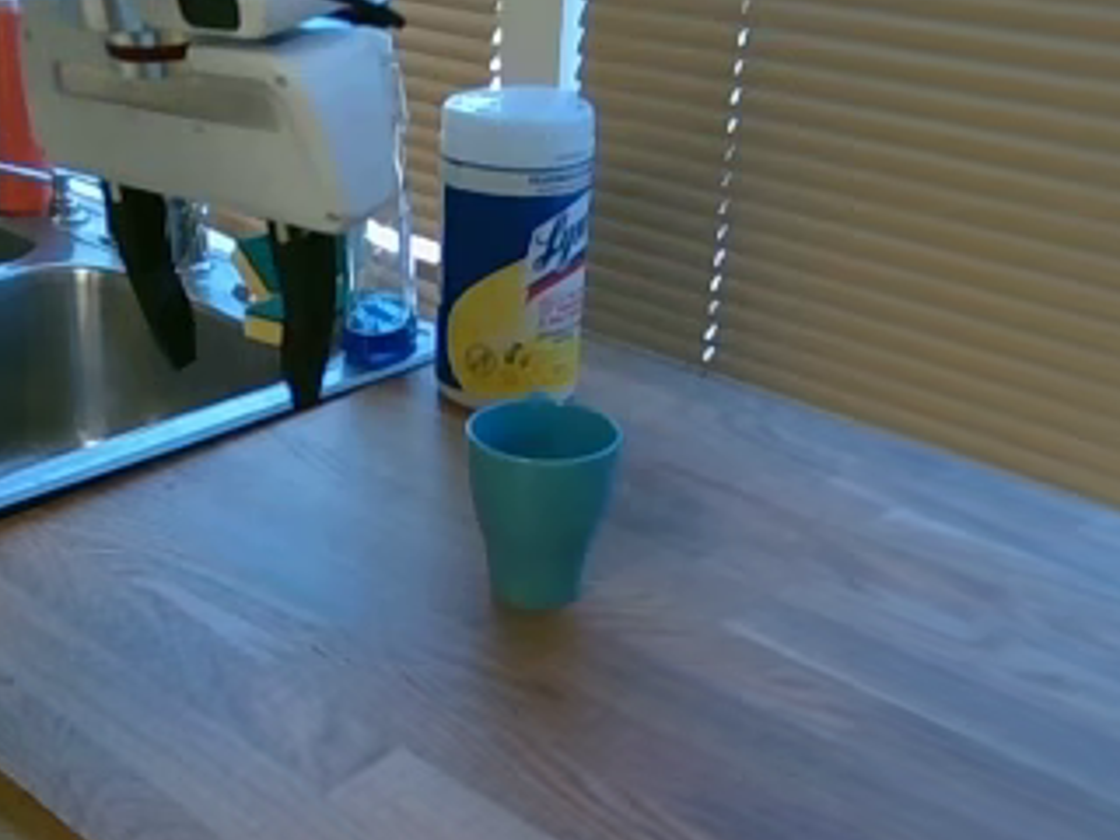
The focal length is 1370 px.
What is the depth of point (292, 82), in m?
0.52
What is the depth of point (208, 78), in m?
0.56
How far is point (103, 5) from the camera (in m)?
0.54
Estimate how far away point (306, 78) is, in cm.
51.6
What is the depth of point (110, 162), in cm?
62.5
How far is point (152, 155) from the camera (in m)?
0.60
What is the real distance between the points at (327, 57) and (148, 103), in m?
0.10
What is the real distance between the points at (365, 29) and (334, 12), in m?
0.02
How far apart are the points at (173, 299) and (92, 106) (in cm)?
9.8
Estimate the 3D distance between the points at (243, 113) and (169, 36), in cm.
4.1
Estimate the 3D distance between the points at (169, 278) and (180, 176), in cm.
7.7
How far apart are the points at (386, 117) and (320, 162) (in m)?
0.04
